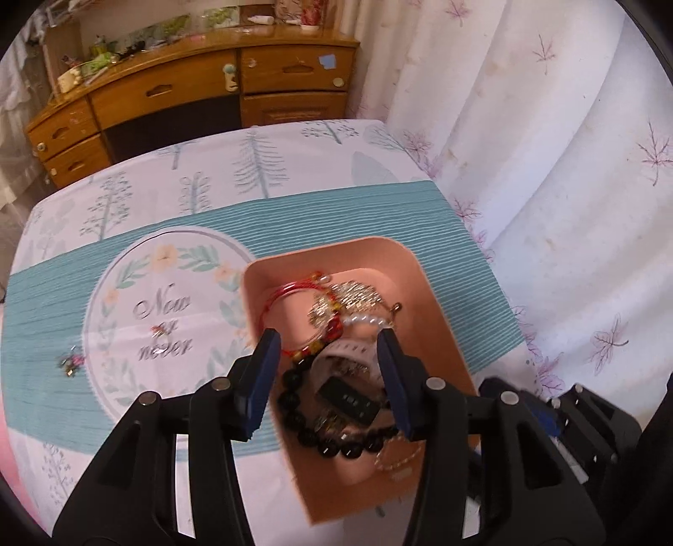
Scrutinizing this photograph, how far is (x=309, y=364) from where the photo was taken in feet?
0.545

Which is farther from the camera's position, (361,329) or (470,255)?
(470,255)

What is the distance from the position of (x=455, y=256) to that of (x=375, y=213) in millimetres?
98

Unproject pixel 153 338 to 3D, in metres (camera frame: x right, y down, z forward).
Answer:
(-0.148, 0.062, 0.173)

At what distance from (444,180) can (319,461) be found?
472mm

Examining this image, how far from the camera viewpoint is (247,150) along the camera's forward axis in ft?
0.987

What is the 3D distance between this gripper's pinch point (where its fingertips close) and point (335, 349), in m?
0.031

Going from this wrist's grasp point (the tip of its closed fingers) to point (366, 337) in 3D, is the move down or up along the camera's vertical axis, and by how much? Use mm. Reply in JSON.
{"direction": "down", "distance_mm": 21}

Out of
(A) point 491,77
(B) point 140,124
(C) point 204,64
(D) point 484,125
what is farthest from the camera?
(B) point 140,124

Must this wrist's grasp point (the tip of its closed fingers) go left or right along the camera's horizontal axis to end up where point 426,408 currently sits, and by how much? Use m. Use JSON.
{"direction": "right", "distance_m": 0.030}

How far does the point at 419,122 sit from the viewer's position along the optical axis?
0.499 m

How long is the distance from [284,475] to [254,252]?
189mm

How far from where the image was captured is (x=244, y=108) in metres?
0.659

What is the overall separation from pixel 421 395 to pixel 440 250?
208 mm

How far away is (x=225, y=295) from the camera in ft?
0.664

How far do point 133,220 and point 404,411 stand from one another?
1.008ft

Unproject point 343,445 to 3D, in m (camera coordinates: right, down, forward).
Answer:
(0.009, 0.123, 0.144)

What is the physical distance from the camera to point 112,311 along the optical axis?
6.89 inches

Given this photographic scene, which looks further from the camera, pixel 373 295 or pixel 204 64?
pixel 204 64

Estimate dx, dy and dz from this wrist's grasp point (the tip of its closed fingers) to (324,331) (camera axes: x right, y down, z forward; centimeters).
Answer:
(-0.4, 1.1, 3.9)

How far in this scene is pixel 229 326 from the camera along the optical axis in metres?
0.190

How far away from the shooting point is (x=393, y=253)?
0.666ft

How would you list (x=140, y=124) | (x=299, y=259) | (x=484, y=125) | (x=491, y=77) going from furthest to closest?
(x=140, y=124)
(x=484, y=125)
(x=491, y=77)
(x=299, y=259)

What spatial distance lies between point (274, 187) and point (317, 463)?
264 millimetres

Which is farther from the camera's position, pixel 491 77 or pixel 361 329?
pixel 491 77

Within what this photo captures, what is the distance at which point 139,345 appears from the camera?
0.548 feet

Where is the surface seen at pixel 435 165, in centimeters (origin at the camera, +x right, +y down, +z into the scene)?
(21.9, -20.7, 48.2)
